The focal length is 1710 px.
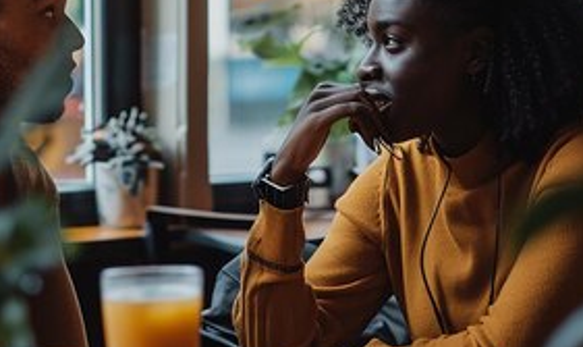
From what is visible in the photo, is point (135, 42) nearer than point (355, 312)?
No

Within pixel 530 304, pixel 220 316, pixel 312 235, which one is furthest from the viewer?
pixel 312 235

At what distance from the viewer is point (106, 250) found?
4396 millimetres

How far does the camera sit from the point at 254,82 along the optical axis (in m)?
5.11

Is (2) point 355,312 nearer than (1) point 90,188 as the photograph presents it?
Yes

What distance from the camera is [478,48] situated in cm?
260

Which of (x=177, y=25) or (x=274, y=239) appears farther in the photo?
(x=177, y=25)

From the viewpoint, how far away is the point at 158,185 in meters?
4.76

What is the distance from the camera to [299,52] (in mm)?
5084

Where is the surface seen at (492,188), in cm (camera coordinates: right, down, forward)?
(30, 2, 254)

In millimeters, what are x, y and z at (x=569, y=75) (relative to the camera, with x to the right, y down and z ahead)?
(403, -142, 2506)

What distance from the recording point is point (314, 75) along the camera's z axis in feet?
16.5

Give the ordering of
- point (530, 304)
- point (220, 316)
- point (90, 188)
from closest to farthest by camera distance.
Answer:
point (530, 304) → point (220, 316) → point (90, 188)

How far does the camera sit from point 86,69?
4.80m

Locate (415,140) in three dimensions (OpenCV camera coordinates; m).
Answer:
(0.19, -0.05, 2.65)

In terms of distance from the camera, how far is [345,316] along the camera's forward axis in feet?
8.73

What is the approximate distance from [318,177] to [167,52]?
23.2 inches

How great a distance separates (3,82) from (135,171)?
6.09ft

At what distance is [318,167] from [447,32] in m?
2.42

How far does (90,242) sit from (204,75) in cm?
68

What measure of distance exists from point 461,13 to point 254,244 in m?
0.47

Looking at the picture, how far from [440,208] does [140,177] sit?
2.06 m

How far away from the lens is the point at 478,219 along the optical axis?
8.28ft
